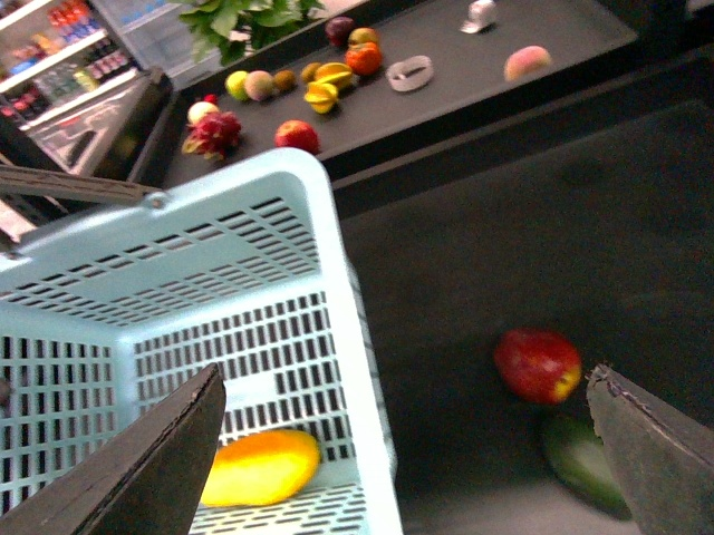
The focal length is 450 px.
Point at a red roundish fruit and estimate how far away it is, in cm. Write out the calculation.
Location: (539, 365)
Edge pixels: (494, 359), (581, 372)
Apparent size = √((581 − 494)² + (372 − 359)²) = 88 px
Actual size ≈ 8.8 cm
Distance from the camera = focal length × actual size ÷ apparent size = 450 × 8.8 ÷ 88 = 45.0 cm
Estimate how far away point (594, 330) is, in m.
0.514
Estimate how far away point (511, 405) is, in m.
0.493
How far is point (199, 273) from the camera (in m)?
0.439
